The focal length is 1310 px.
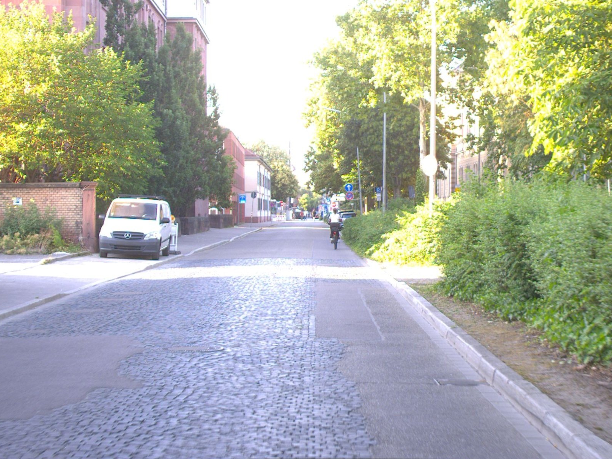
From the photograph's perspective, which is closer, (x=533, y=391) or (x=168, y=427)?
(x=168, y=427)

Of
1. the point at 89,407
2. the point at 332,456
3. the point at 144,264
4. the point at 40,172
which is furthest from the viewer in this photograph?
the point at 40,172

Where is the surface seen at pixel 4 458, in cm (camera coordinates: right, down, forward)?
(-197, 149, 859)

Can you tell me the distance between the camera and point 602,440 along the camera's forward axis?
28.8ft

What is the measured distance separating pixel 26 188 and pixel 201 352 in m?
29.5

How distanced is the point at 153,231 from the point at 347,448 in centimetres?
3184

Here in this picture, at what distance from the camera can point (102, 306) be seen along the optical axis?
2317 centimetres

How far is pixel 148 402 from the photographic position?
36.9ft

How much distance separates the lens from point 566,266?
1511cm

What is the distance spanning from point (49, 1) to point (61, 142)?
1393 centimetres

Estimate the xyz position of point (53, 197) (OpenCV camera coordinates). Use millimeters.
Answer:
(-8330, -1039, 43358)

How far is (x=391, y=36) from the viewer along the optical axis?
5372 cm

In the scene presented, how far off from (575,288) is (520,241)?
4.12 m

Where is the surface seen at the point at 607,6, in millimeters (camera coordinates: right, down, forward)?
(6011, -4423, 26063)

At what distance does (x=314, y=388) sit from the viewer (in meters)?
12.2

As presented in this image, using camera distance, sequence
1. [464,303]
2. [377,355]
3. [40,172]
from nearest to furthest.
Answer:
[377,355], [464,303], [40,172]

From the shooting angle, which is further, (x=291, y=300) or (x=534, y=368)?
(x=291, y=300)

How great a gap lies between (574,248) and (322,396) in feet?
13.7

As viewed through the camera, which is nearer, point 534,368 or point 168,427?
point 168,427

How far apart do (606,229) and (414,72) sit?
40.4 metres

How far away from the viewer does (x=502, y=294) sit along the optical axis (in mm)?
19931

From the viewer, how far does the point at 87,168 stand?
44.6 m

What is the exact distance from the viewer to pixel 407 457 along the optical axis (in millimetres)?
8775
